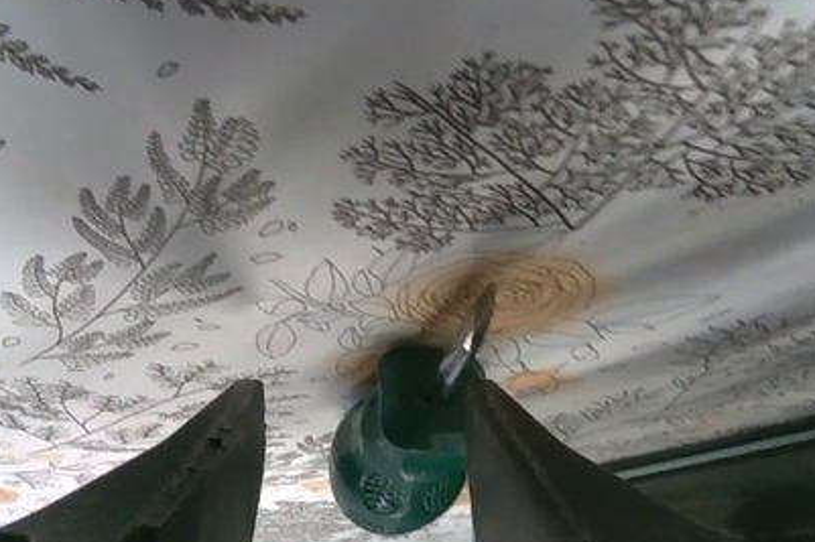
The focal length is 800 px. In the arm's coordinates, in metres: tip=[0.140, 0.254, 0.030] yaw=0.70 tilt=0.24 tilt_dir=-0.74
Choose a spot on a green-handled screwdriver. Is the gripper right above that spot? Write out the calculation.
Green-handled screwdriver: pixel (401, 453)
Going straight down, the gripper lands at: (360, 304)
Gap right in the picture ≈ 0.008 m
Gap up in the picture ≈ -0.026 m
Picture right, in the arm's axes = (cos(yaw), sin(yaw)) = (cos(0.70), sin(0.70)) = (0.765, 0.644)
Picture up, in the arm's axes = (-sin(yaw), cos(yaw)) = (-0.644, 0.765)
Move = gap right × picture right + gap up × picture up = 0.008 × (0.765, 0.644) + (-0.026) × (-0.644, 0.765) = (0.023, -0.015) m
Target = tip + move = (0.140, 0.254) + (0.023, -0.015) = (0.163, 0.239) m
Distance to move = √(0.023² + (-0.015)²) = 0.027 m
Lined up (within 0.02 m)? 0.027 ≥ 0.02, so no
